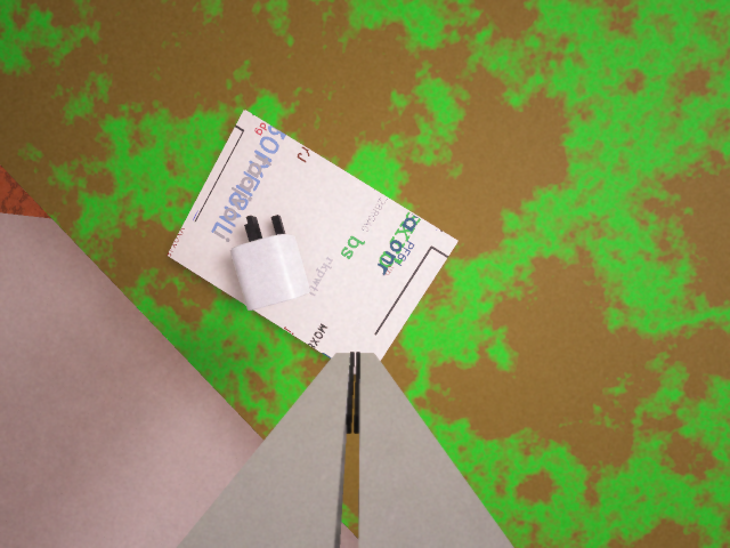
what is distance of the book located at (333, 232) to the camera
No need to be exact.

Approx. 206 millimetres.

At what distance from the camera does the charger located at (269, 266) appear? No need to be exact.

Approx. 176 millimetres.

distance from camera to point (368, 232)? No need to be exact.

Approx. 204 millimetres.

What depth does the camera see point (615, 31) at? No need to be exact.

Approx. 197 millimetres.

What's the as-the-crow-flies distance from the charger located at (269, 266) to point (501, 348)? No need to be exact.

Approx. 197 millimetres.

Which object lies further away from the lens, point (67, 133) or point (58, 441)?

Point (58, 441).

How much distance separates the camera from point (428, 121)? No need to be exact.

Approx. 210 millimetres.

